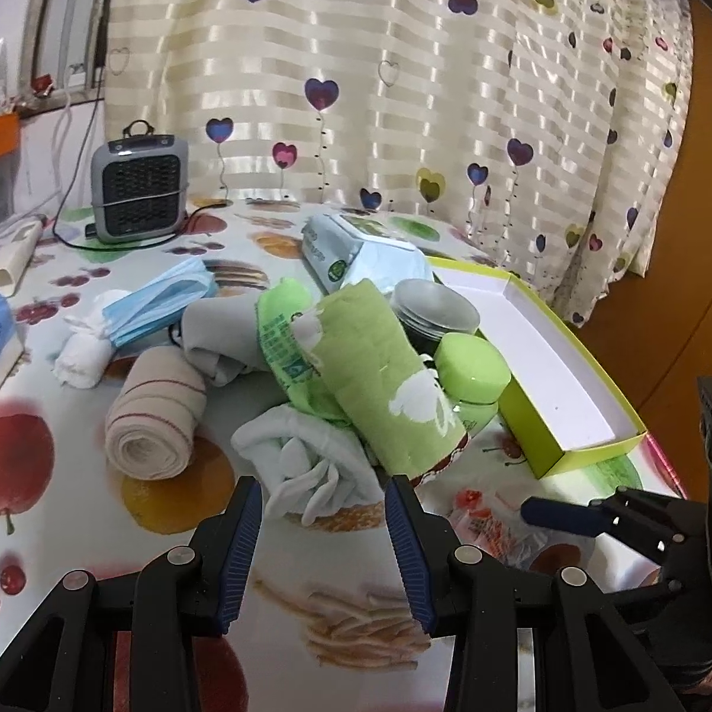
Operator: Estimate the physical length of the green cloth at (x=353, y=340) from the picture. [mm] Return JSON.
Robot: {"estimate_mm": 104}
